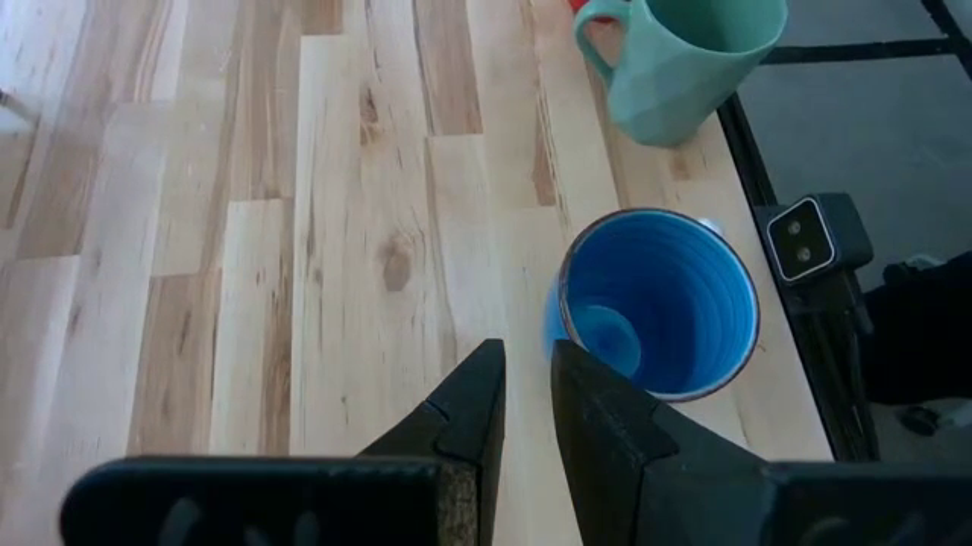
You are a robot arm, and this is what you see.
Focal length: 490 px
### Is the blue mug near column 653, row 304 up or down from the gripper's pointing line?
down

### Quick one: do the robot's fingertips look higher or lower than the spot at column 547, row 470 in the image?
higher

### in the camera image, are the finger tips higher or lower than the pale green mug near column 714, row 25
lower

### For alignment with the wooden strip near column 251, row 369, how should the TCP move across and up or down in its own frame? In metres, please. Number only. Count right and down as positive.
[-0.151, 0.094]

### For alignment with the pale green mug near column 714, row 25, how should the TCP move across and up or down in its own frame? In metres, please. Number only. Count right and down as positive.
[0.139, -0.103]

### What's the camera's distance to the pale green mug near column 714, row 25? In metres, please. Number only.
0.325

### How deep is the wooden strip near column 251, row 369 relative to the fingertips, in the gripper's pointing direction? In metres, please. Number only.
0.156

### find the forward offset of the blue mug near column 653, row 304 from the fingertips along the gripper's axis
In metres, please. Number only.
0.161

